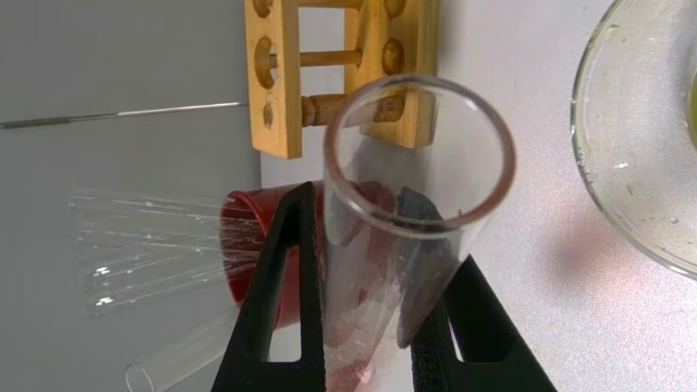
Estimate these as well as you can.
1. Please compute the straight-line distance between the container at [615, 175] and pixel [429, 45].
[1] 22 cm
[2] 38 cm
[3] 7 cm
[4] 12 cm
4
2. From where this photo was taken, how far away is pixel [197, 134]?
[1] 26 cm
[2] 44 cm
2
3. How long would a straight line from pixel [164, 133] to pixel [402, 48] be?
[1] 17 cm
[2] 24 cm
2
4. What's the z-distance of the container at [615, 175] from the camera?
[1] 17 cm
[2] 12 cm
1
